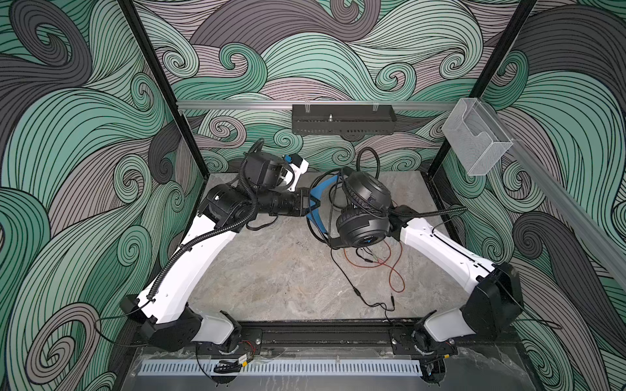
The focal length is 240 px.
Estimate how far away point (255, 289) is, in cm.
86.1
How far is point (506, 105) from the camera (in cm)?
82.6
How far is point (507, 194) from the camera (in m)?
0.82
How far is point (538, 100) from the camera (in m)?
0.71
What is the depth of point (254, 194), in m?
0.45
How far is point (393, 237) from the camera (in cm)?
59.4
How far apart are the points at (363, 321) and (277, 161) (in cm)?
66.6
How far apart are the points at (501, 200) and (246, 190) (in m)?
0.90
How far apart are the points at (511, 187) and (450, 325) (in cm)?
54.3
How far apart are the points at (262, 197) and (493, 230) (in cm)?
88.6
